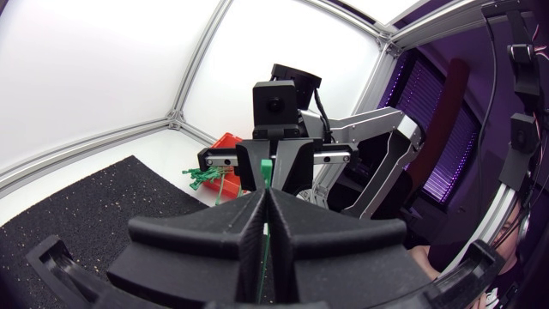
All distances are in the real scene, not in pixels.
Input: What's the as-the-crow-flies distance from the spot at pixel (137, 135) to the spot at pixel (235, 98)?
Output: 0.42m
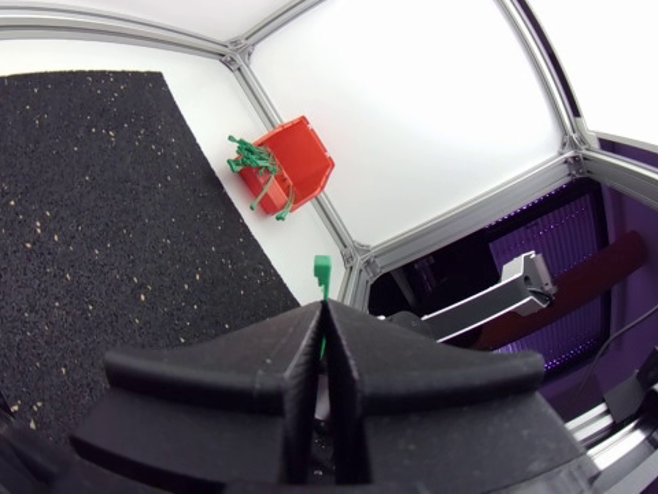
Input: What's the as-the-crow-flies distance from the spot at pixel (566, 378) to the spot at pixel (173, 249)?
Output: 3.83m
